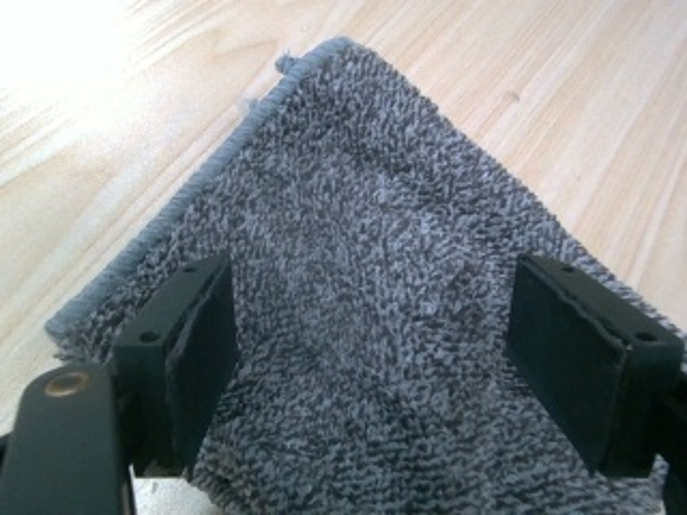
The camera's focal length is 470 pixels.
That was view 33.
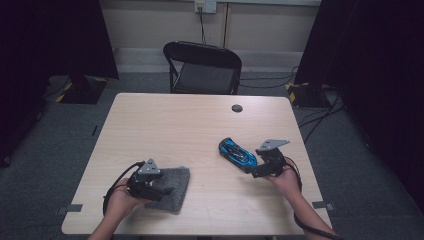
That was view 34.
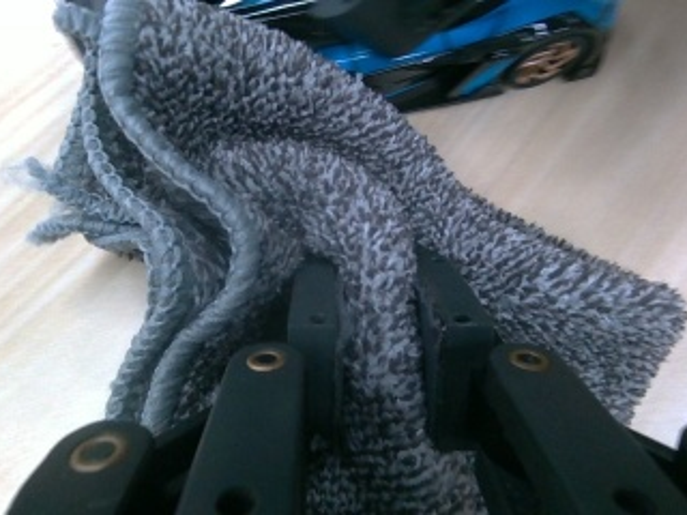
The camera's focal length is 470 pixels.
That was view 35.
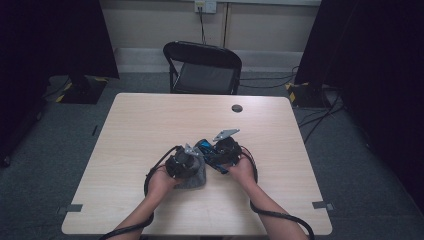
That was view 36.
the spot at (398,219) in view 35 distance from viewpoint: 0.089 m
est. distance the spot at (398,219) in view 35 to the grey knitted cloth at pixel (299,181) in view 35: 0.020 m
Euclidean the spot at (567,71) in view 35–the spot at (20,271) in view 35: 0.166 m
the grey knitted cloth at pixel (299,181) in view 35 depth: 0.088 m
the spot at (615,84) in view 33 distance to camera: 0.189 m
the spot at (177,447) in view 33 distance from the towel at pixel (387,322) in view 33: 0.057 m
